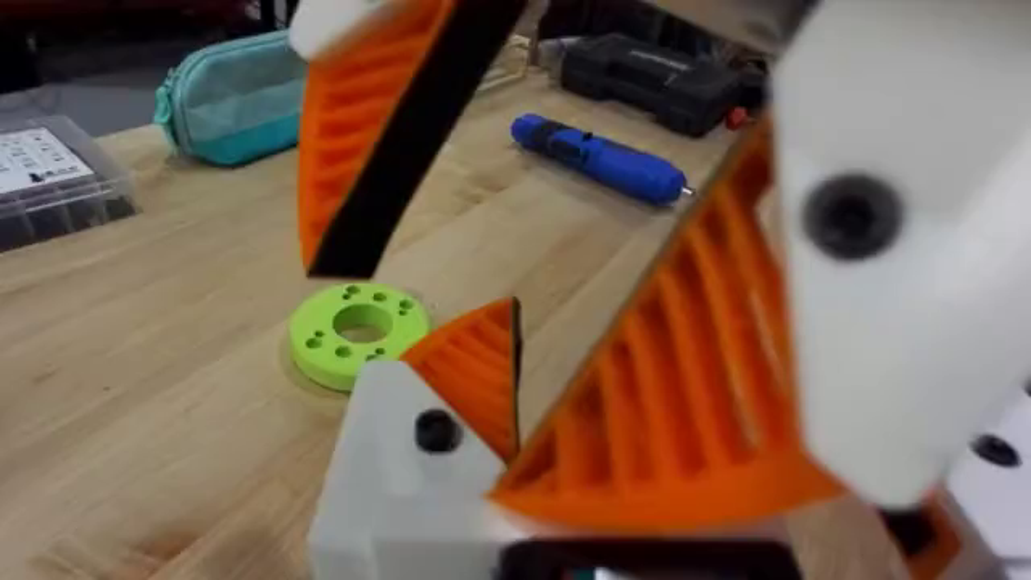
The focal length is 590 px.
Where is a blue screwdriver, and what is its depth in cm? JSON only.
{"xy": [638, 174], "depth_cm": 61.3}
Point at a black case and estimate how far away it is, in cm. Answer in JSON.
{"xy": [682, 87], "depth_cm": 79.1}
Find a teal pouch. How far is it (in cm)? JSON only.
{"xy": [231, 94], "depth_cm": 53.5}
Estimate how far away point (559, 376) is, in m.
0.403
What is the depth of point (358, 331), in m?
0.399
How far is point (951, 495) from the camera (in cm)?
12.8
